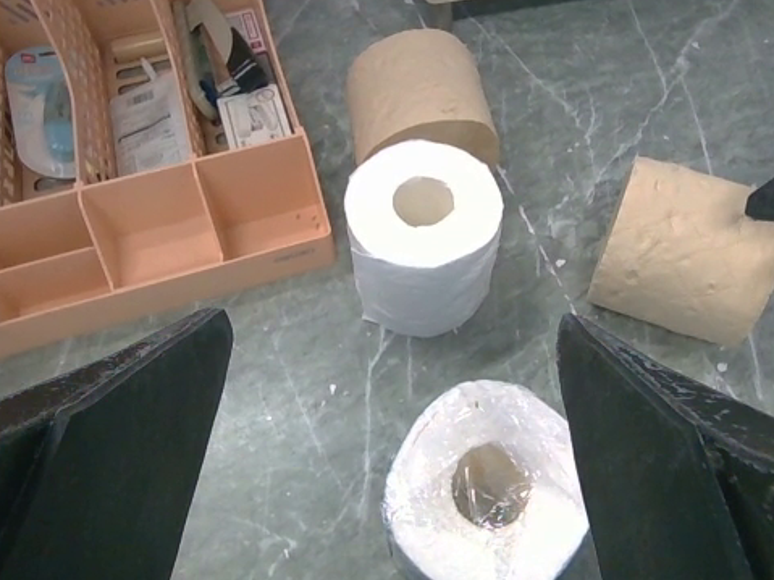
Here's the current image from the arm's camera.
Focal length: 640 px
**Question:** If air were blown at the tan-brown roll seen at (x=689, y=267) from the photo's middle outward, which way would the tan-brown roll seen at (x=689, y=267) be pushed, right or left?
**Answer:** right

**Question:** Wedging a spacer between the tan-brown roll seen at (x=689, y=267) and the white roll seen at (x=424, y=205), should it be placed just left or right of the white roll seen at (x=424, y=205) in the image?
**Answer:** right

